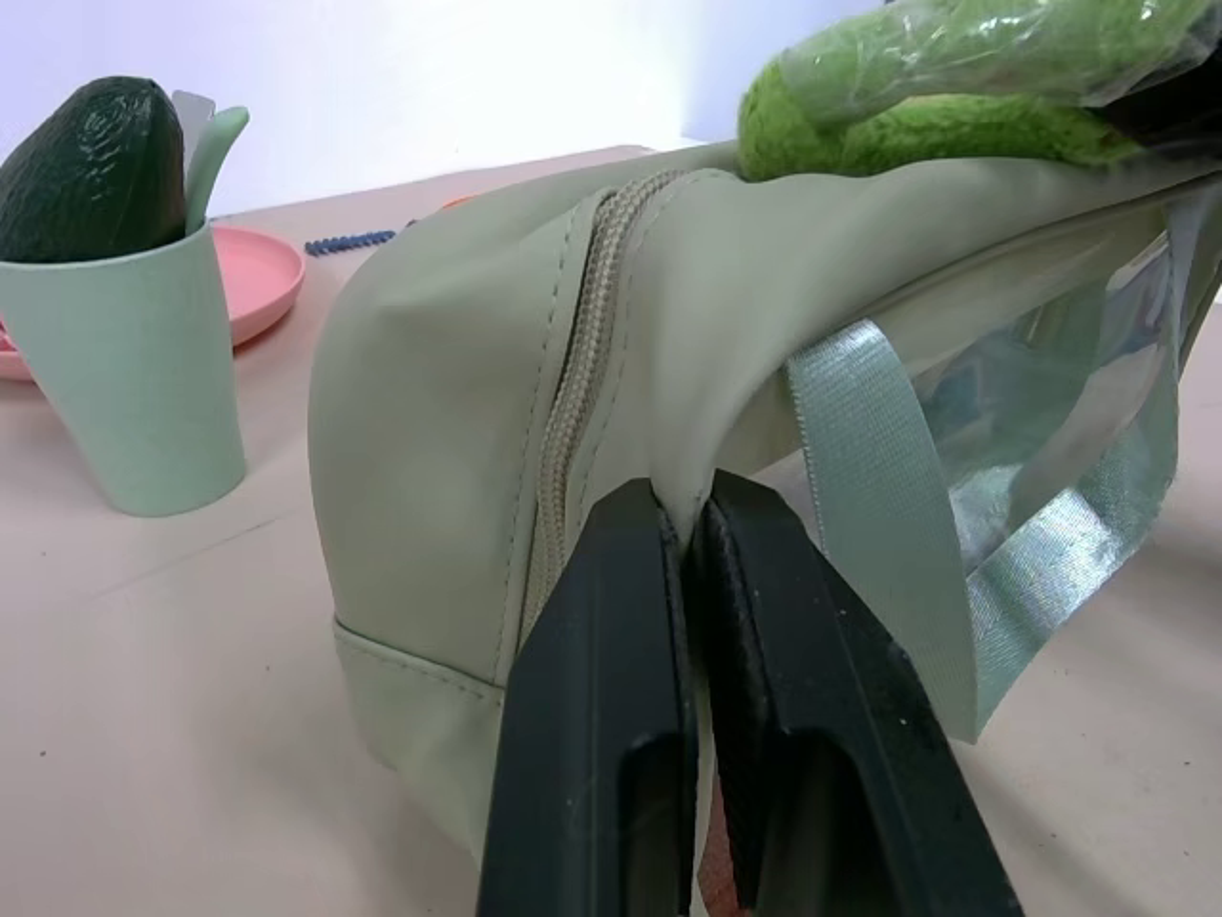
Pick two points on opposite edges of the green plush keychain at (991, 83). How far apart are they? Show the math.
True size ≈ 6.4 cm
Opposite edges: (749, 93), (1166, 77)
Apparent size = sqrt((1166 - 749)^2 + (93 - 77)^2) = 417 px
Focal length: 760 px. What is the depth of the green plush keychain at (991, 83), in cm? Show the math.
Depth = focal length * true size / apparent size = 760 * 6.4 / 417 = 11.7 cm
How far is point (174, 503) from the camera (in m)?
0.286
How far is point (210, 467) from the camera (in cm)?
28.8
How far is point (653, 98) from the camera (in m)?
0.834
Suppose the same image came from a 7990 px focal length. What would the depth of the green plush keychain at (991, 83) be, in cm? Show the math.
Depth = focal length * true size / apparent size = 7990 * 6.4 / 417 = 122.6 cm
